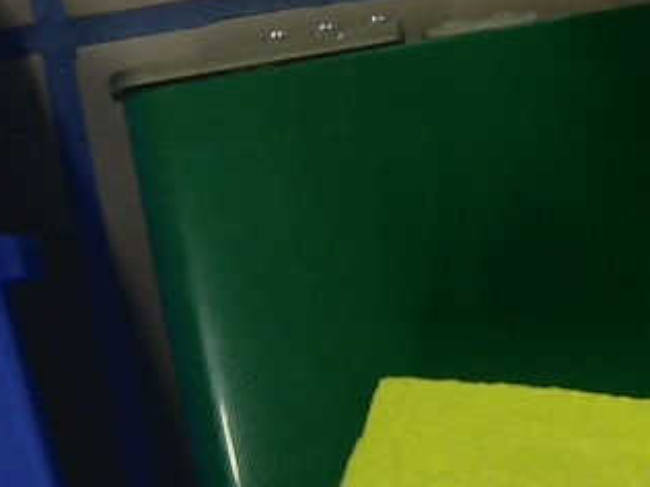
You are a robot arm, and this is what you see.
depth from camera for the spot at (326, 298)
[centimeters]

26.5

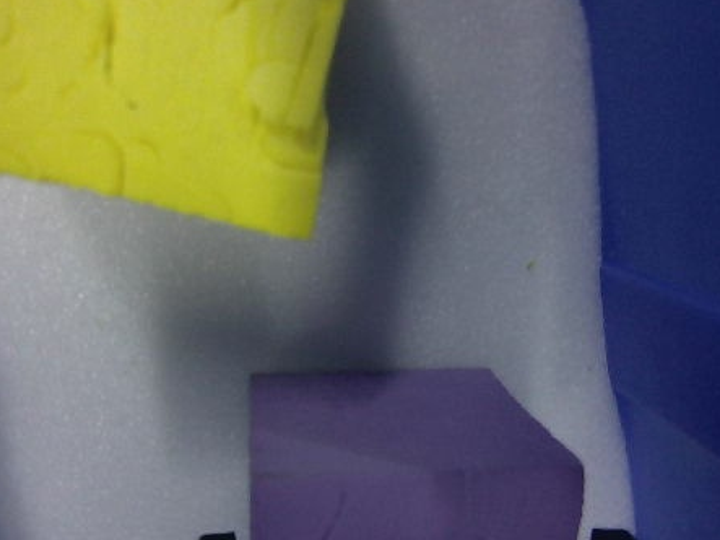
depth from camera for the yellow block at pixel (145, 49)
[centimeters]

10.7

